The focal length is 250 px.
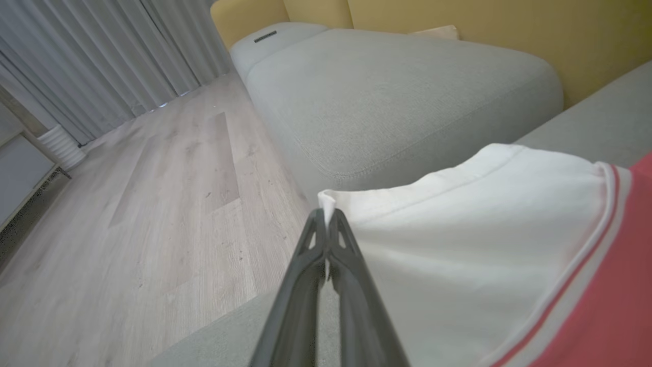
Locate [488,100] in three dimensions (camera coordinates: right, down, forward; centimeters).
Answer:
(29.7, -17.3, 44.8)

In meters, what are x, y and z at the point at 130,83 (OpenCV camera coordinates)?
(-2.203, -1.251, 2.717)

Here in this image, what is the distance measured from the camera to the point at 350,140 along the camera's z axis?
46.1 cm

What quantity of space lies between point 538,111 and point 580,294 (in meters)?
0.45

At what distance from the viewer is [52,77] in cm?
242.2

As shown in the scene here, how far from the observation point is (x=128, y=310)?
0.81 metres

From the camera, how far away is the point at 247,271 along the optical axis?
0.77 m

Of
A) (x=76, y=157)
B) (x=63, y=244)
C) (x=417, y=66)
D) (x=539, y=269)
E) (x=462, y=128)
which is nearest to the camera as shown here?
(x=539, y=269)

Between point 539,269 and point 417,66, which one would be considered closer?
point 539,269

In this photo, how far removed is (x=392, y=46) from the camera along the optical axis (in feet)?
2.39

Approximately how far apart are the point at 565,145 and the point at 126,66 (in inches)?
143.62

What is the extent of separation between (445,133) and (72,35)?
364.0 centimetres

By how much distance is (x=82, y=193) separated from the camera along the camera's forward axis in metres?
1.70

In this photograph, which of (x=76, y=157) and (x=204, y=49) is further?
(x=204, y=49)

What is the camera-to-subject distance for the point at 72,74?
97.56 inches

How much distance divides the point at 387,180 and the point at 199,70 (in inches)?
129.84

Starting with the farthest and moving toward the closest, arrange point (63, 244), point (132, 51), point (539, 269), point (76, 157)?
point (132, 51) > point (76, 157) > point (63, 244) > point (539, 269)

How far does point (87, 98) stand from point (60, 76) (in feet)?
0.97

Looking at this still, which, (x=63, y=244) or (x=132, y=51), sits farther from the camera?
(x=132, y=51)

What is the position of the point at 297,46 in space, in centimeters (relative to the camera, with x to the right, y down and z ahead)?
(-12.6, -65.4, 108.4)

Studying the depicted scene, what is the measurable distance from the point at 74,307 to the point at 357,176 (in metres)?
1.21

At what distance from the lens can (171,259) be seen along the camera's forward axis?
36.16 inches

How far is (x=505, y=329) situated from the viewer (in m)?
0.17
